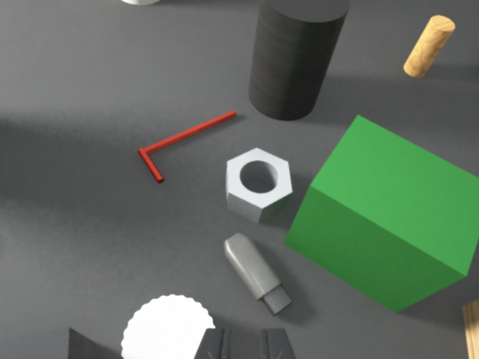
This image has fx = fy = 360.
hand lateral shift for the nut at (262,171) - right: 1.0 cm
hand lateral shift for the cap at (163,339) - left: 3.9 cm
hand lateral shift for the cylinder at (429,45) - right: 14.8 cm
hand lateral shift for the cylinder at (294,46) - right: 2.9 cm
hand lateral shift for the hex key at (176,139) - left: 4.9 cm
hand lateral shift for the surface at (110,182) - left: 8.7 cm
